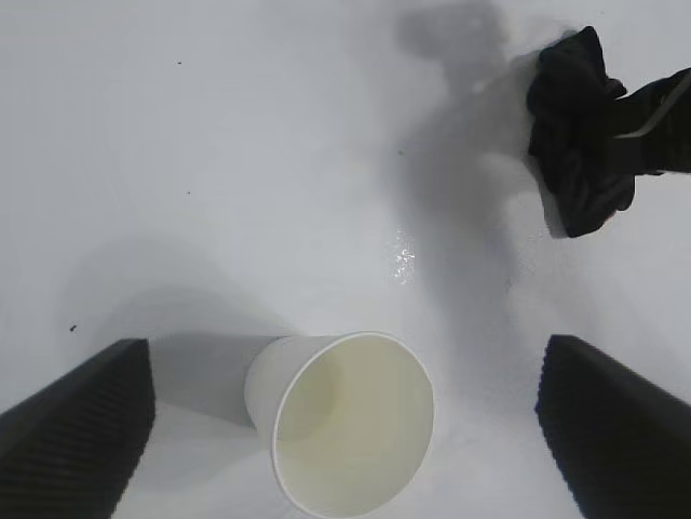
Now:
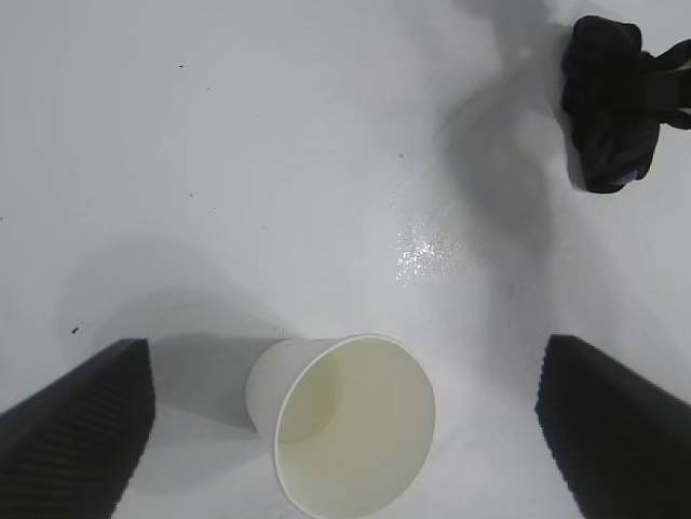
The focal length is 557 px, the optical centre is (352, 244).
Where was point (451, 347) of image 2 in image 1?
[449, 345]
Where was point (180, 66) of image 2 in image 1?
[179, 65]
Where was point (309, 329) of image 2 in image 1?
[307, 327]
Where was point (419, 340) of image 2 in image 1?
[417, 338]
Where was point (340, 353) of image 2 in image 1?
[339, 351]
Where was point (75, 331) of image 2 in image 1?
[73, 329]
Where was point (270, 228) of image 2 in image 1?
[268, 227]
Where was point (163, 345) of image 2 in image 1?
[162, 343]
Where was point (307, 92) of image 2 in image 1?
[305, 91]
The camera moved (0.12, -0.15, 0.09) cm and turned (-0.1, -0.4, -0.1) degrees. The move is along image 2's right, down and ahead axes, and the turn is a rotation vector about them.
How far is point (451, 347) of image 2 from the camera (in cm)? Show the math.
Same point in image 1: (449, 345)
Lens distortion: small
Without the rotation = (449, 345) rotated by (0.1, 0.4, 0.1) degrees = (453, 344)
Shift in y = 344 − 347 = -3 px, too small to triangulate
Estimated depth ≈ 32.3 cm
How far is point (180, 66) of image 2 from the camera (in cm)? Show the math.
Same point in image 1: (179, 65)
Lens distortion: small
Without the rotation = (179, 65) rotated by (0.1, 0.4, 0.1) degrees = (183, 64)
Shift in x = 183 − 180 = 3 px, too small to triangulate
Estimated depth ≈ 26.5 cm
